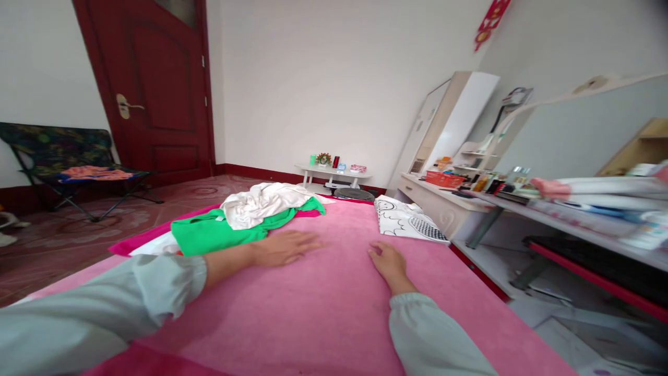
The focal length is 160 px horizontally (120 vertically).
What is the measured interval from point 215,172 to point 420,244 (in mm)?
3398

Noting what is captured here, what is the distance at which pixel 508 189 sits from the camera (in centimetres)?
73.4

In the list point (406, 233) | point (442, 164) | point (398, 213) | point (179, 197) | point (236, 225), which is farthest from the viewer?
point (179, 197)

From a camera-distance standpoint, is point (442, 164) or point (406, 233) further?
point (442, 164)

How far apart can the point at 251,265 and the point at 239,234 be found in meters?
0.134

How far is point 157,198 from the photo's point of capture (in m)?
1.754

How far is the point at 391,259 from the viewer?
14.42 inches

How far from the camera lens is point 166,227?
15.85 inches

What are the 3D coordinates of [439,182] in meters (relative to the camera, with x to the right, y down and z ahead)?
(0.745, -0.036, 1.091)

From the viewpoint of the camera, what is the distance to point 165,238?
34.9 cm

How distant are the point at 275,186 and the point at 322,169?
1.577m

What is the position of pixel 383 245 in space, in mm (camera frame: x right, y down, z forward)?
(146, 213, 442)

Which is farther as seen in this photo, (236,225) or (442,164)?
(442,164)

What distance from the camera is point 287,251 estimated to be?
0.341 metres

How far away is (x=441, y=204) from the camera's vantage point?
0.853 meters

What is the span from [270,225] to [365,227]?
1.051 ft

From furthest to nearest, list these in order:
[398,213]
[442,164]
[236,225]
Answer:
[442,164], [398,213], [236,225]

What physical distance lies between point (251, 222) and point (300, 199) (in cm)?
24.6

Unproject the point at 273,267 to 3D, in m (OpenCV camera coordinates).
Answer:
(-0.120, 0.226, 0.340)

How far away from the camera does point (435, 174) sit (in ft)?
3.852

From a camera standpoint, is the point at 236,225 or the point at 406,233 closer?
the point at 236,225

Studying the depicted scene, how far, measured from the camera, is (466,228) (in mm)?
694

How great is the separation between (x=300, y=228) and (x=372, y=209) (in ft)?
1.257
